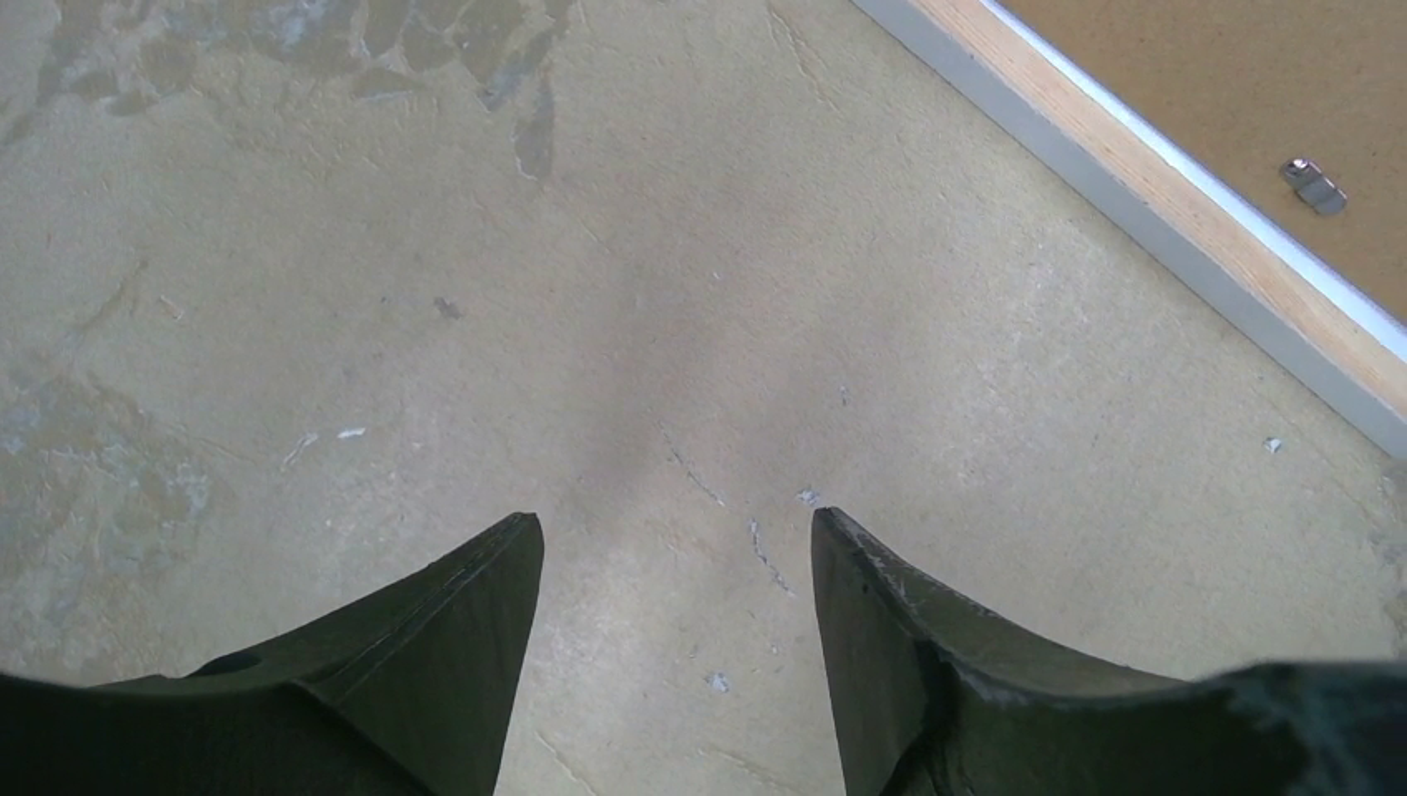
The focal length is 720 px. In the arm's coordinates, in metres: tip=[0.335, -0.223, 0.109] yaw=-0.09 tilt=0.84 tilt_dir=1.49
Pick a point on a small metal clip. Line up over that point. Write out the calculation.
Small metal clip: at (1316, 189)
Where the gripper would land: (690, 481)
Offset right in the picture ~ 0.212 m
Offset up in the picture ~ 0.099 m
Picture right, in the arm's axes = (cos(yaw), sin(yaw)) = (cos(-0.09), sin(-0.09)) = (0.996, -0.090)
Picture up, in the arm's axes = (-sin(yaw), cos(yaw)) = (0.090, 0.996)
Move = offset right * picture right + offset up * picture up = 0.212 * (0.996, -0.090) + 0.099 * (0.090, 0.996) = (0.220, 0.080) m
Target = tip + move = (0.335, -0.223) + (0.220, 0.080) = (0.555, -0.143) m
Distance to move = sqrt(0.220**2 + 0.080**2) = 0.234 m
Lined up to begin with (within 0.02 m)? 0.234 >= 0.02, so no
